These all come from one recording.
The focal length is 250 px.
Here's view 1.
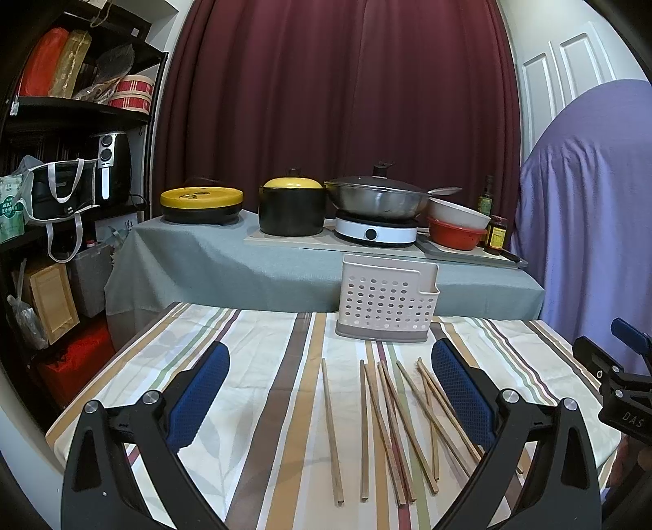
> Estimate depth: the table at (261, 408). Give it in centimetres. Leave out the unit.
28.4
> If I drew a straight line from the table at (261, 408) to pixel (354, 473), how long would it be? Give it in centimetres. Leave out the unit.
14.7
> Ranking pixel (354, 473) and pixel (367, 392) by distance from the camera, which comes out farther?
pixel (367, 392)
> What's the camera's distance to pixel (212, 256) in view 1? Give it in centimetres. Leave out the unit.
61.1
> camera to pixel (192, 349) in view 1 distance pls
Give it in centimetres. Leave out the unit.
37.5
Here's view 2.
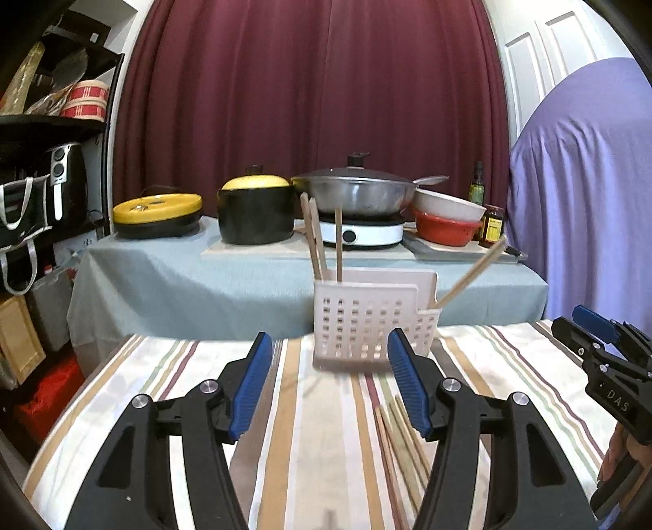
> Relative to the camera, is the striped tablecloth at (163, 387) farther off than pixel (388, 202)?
no
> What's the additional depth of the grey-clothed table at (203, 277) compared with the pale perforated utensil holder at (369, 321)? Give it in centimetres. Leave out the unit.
15.1
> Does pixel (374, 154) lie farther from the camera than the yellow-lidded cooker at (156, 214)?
yes
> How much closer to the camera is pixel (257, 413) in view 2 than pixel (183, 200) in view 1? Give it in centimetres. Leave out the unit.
35.1
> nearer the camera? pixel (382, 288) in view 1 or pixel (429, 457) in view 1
pixel (429, 457) in view 1
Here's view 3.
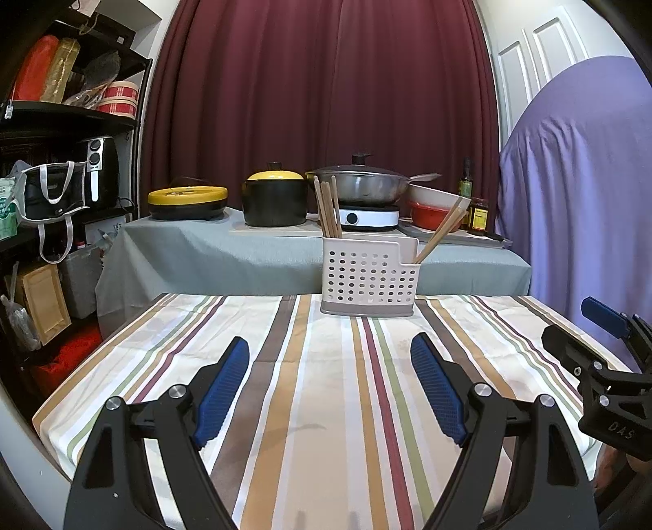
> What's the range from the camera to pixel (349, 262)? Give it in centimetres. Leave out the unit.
44.6
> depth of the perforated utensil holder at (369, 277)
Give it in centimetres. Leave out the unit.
45.1
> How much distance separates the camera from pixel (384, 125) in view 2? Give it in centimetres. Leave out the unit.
85.1
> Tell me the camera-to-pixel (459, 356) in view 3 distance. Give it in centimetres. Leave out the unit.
34.0
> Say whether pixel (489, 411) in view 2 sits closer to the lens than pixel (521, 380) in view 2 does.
yes
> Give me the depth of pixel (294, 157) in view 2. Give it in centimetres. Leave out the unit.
91.9
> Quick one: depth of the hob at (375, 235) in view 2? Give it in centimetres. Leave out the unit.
54.5
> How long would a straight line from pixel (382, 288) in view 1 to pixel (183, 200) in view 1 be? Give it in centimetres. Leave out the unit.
60.9
